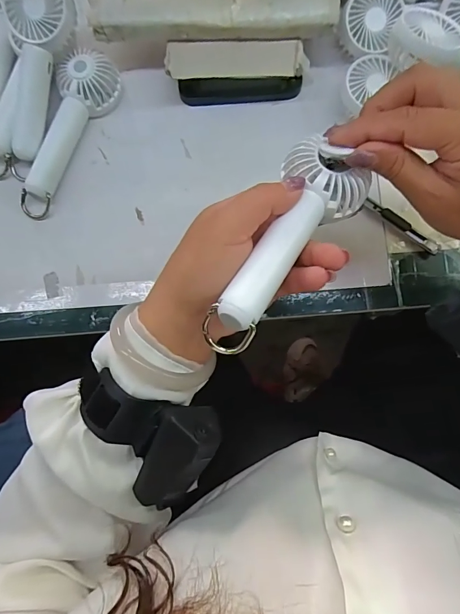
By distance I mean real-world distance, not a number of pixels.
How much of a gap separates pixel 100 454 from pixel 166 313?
9.6 cm

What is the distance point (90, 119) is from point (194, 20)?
13.0 cm

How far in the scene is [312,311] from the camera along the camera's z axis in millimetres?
343

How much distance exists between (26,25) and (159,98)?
0.393 ft

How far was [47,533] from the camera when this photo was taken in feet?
0.77

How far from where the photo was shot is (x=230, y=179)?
1.181ft

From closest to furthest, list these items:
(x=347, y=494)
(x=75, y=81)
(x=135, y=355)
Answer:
(x=135, y=355) → (x=347, y=494) → (x=75, y=81)

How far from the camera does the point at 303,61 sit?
0.35 metres

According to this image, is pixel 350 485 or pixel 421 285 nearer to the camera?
pixel 350 485

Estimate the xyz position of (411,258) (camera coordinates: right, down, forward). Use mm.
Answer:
(166, -44, 348)

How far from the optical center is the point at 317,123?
35.9cm

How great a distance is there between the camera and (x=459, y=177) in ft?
0.69

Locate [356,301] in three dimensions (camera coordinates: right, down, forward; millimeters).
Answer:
(114, -5, 341)

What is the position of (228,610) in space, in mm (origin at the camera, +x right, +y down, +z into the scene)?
(-1, 136, 170)

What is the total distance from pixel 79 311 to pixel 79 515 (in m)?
0.17

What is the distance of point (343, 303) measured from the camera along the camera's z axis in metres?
0.34

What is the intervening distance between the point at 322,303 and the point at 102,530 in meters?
0.24

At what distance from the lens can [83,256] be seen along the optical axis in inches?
13.91

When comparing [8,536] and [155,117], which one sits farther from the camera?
[155,117]

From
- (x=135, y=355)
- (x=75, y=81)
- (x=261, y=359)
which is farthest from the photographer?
(x=261, y=359)

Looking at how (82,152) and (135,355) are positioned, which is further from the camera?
(82,152)

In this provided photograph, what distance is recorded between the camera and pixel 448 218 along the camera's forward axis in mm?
228

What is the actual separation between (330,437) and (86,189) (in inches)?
12.43
